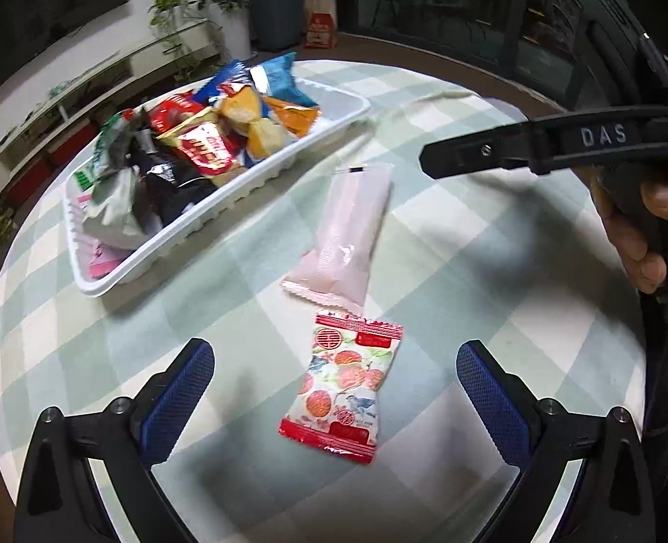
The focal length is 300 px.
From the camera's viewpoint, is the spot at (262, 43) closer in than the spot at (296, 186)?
No.
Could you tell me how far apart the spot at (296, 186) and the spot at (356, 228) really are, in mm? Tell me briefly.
They're about 61 millimeters apart.
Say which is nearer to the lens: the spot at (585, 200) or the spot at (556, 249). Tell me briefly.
The spot at (556, 249) is closest.
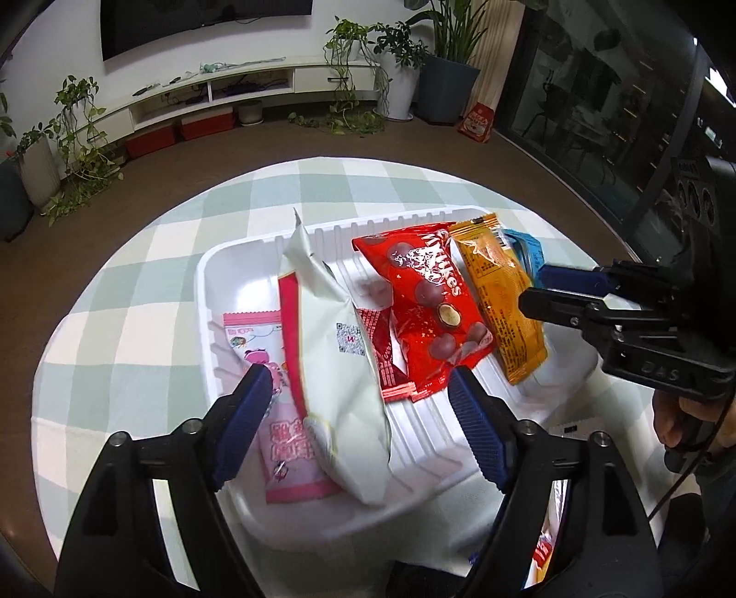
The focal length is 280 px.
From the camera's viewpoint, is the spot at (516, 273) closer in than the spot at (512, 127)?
Yes.
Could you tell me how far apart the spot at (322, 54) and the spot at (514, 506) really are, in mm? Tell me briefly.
They're about 1976 millimeters apart.
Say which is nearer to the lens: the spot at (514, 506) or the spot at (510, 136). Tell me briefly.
The spot at (514, 506) is closest.
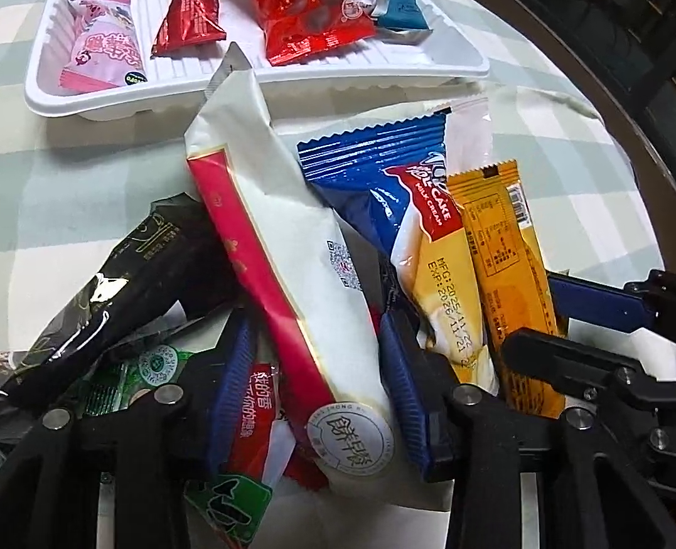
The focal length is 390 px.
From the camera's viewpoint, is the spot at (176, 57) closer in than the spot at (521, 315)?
No.
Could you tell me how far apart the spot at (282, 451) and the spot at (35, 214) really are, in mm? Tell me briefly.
They're about 140 millimeters apart.
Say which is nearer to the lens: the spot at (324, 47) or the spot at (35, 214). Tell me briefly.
The spot at (35, 214) is closest.
